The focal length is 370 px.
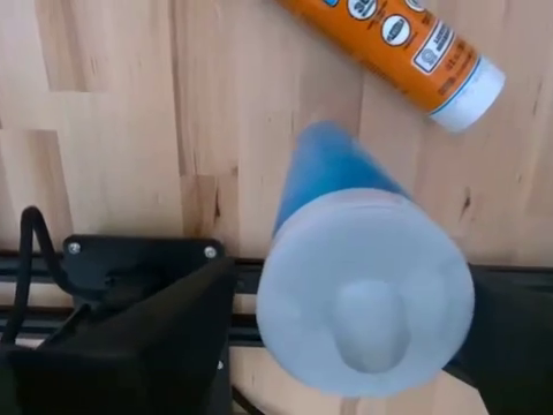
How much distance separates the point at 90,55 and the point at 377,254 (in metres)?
0.28

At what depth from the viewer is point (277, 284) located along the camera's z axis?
3.22 inches

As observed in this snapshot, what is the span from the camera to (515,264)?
0.30 meters

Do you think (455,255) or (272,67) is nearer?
(455,255)

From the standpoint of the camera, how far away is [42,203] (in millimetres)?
315

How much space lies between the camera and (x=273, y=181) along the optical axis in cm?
29.5

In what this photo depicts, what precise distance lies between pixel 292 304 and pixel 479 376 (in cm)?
4.7

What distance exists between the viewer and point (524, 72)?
0.26m

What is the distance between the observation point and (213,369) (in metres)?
0.09

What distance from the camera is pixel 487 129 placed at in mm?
271

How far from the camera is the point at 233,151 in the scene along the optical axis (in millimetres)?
291

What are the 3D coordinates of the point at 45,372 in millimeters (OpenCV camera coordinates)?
(-24, 17, 40)

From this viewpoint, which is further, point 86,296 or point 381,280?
point 86,296

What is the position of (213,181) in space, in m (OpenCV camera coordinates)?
(-0.049, -0.020, 0.299)

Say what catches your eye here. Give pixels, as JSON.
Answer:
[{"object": "slim blue silicone tube", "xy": [330, 183]}]

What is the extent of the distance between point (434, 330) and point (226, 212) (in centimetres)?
23.9

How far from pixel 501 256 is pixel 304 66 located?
22.5 cm
